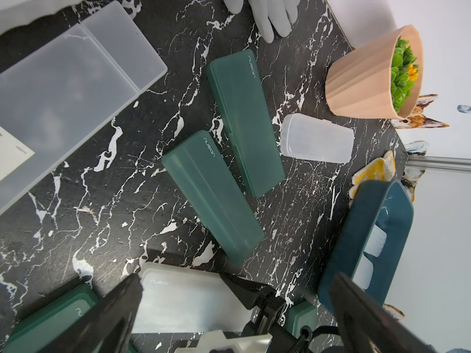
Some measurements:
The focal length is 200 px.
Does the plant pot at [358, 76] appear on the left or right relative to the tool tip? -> Right
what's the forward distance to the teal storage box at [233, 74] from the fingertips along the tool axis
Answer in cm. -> 22.6cm
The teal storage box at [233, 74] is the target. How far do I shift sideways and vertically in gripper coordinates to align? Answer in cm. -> Left 0.6cm and up 7.9cm
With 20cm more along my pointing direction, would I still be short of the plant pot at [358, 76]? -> Yep
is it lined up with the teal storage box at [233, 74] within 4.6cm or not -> Nope
